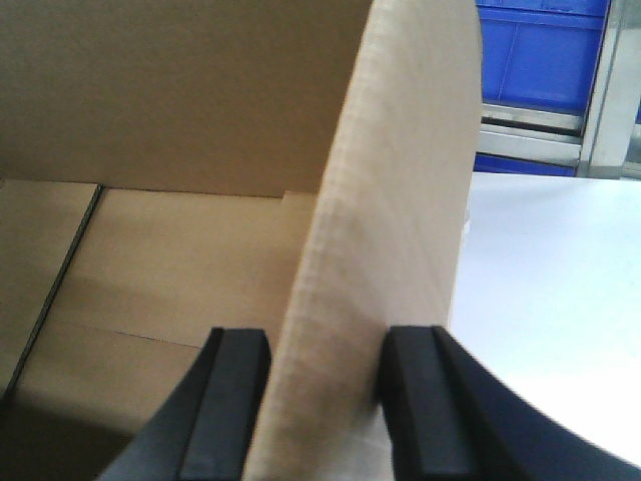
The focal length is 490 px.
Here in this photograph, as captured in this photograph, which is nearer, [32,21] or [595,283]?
[32,21]

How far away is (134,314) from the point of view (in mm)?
373

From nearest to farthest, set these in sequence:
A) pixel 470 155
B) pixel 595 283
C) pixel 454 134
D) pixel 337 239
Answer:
pixel 337 239, pixel 454 134, pixel 470 155, pixel 595 283

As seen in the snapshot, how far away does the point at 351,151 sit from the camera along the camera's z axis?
0.306ft

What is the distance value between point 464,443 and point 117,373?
33.6cm

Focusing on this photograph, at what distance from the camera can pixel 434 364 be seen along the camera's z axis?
0.090 m

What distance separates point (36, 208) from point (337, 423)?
0.434 metres

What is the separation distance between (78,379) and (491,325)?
403mm

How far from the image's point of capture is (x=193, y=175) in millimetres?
377

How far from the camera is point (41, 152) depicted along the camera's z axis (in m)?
0.393

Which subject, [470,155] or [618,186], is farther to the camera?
[618,186]

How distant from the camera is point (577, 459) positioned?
62 mm

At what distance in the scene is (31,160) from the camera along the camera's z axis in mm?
410

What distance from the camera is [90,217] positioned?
426mm

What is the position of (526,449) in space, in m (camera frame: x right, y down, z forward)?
(0.027, 0.029, 0.064)

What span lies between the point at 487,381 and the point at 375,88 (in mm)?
58

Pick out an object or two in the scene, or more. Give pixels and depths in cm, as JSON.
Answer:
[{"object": "silver shelf rail", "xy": [531, 122], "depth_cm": 71.1}]

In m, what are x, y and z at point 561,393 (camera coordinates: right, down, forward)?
(0.238, 0.167, 0.492)
